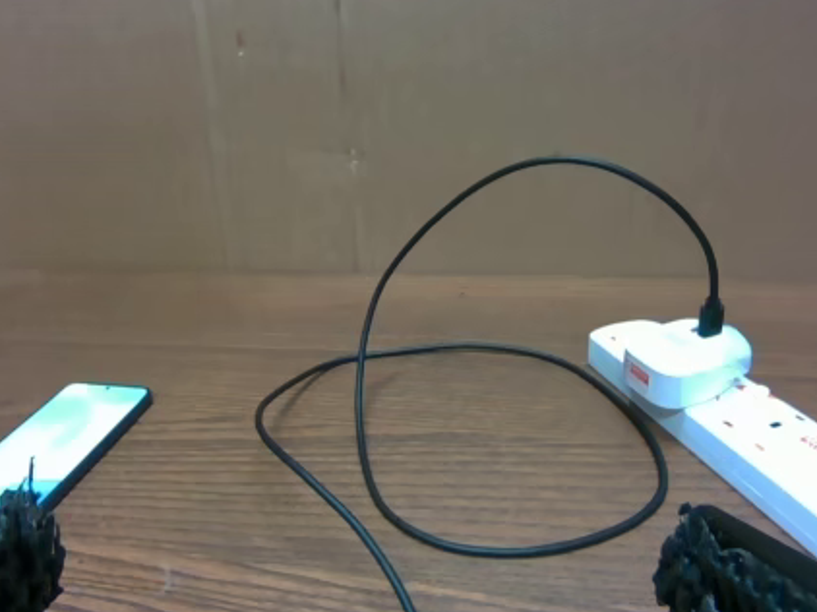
Input: How far away does the phone at [64, 436] sit from the point where this was shot? No need to be exact.
Output: 420 millimeters
Input: Which way is the phone at [64, 436], left or right of the gripper jaws?
Output: Left
